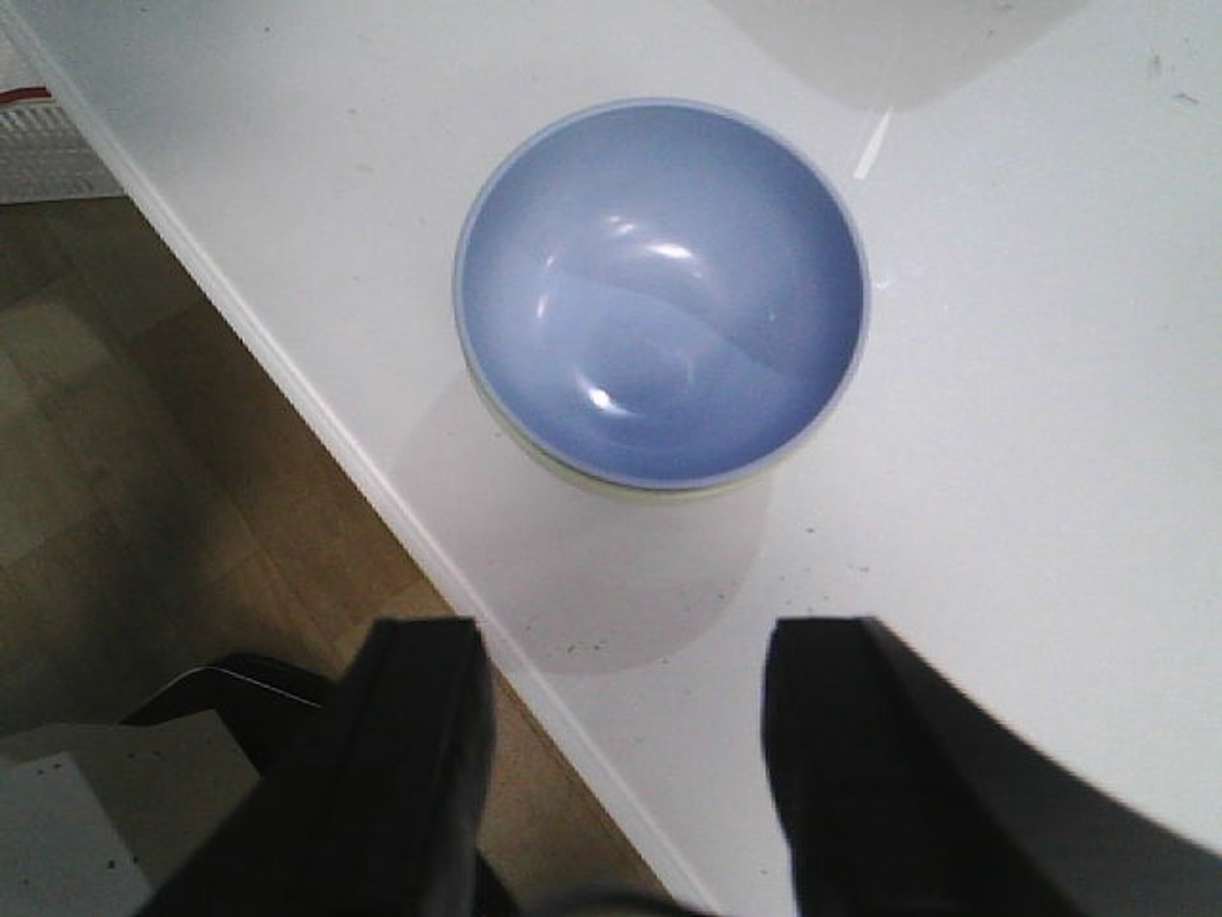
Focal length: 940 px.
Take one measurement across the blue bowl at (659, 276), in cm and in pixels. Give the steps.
True size ≈ 13.5 cm
Opposite edges: (517, 151), (802, 436)
Size in pixels = √((802 − 517)² + (436 − 151)²) = 403 px
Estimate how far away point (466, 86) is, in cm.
44.3
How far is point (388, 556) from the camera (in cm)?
125.1
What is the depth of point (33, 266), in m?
1.417
